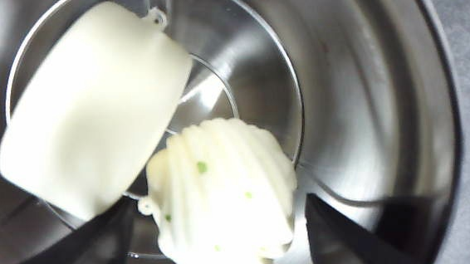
A curtain is raised over the photo from its bottom edge. Which of the smooth cream bun seen at column 91, row 131 or the swirled bun seen at column 225, row 202 gets covered first? Return JSON.
Answer: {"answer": "the swirled bun"}
Looking through the camera, which side of the smooth cream bun seen at column 91, row 131 does the swirled bun seen at column 225, row 202 sit on, left or right? Return JSON.
Answer: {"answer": "right"}
In image pixel coordinates, with x growing rightward, does the swirled bun seen at column 225, row 202 have a smaller x value than the smooth cream bun seen at column 91, row 131? Return JSON.
Answer: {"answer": "no"}
Reading the photo as a north-up map, which of the swirled bun seen at column 225, row 202 or the smooth cream bun seen at column 91, row 131 would you reach first when walking in from its northern edge? Return JSON.
Answer: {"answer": "the smooth cream bun"}
